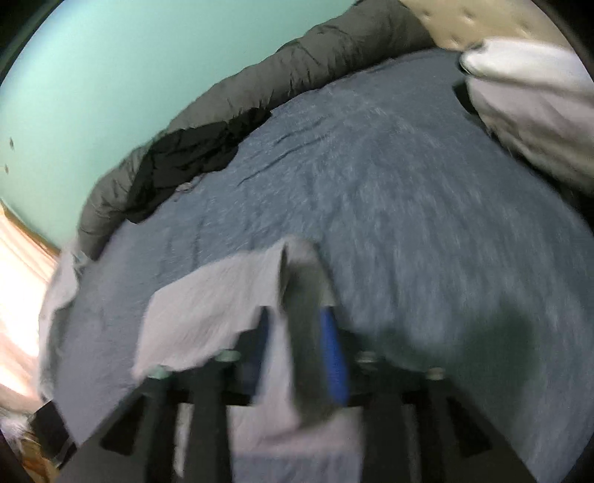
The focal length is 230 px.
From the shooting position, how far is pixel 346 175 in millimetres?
248

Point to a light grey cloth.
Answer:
(208, 305)

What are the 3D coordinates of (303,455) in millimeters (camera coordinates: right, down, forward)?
(4, 136, 117)

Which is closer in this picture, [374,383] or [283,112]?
[374,383]

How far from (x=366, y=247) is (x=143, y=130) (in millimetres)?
1152

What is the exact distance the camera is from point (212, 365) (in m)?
0.077

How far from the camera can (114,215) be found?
74.1 cm

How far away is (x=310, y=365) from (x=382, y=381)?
88 millimetres

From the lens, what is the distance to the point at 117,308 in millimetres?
398

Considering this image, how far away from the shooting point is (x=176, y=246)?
371mm

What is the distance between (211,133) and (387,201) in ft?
1.852

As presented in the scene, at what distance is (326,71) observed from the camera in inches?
19.93

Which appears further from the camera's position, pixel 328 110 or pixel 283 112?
pixel 283 112

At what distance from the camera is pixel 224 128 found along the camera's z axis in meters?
0.547

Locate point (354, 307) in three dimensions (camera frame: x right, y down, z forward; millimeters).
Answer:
(42, 37, 165)

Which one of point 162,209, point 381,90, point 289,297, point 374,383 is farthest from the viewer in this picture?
point 162,209

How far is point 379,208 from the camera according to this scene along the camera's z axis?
0.655 ft

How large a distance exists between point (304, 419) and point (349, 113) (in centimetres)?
41.8
